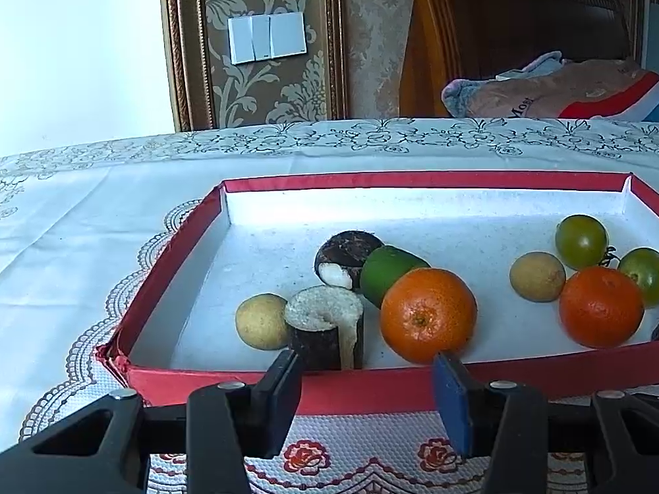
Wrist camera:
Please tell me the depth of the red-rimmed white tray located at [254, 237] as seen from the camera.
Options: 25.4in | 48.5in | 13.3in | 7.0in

13.3in

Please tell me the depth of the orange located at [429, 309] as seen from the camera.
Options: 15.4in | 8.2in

8.2in

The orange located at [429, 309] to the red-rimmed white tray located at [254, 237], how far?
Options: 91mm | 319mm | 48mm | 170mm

170mm

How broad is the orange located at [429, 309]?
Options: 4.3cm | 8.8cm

4.3cm

